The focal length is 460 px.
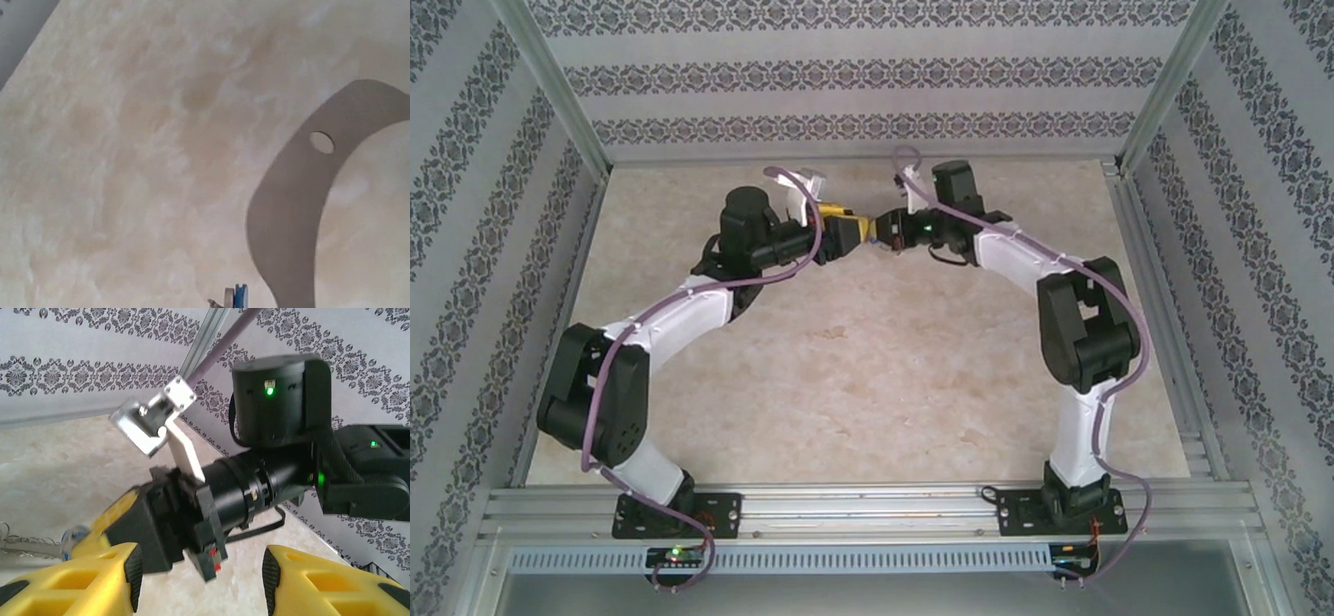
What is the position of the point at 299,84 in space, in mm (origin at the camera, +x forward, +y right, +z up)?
(302, 62, 44)

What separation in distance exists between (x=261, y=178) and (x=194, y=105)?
9.8 centimetres

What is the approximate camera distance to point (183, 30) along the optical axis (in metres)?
0.41

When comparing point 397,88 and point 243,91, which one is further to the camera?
point 243,91

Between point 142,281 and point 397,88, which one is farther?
point 142,281

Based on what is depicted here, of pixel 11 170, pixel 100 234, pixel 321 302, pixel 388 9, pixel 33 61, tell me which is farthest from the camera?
pixel 33 61

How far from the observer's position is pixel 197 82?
369mm

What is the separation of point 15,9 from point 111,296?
0.47 meters

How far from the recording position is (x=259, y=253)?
0.860ft

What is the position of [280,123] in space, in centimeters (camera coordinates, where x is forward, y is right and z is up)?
(29.7, 4.9, 1.9)

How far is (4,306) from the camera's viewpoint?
1.305 feet

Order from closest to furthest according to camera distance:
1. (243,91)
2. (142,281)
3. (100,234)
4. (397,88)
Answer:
(397,88)
(142,281)
(243,91)
(100,234)

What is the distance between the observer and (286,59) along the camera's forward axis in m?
0.32

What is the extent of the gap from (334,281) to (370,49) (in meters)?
0.14

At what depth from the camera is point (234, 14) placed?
14.88 inches

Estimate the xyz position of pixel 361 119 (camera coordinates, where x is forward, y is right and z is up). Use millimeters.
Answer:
(261, 89, 20)

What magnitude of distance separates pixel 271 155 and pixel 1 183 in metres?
0.33

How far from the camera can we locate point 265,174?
11.25 inches

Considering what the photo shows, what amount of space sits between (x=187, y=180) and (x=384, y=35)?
0.16 meters

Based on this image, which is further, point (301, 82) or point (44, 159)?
point (44, 159)

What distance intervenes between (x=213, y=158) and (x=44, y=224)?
0.19 meters

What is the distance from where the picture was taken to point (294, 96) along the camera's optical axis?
30.0cm

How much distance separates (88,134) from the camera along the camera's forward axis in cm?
43.4
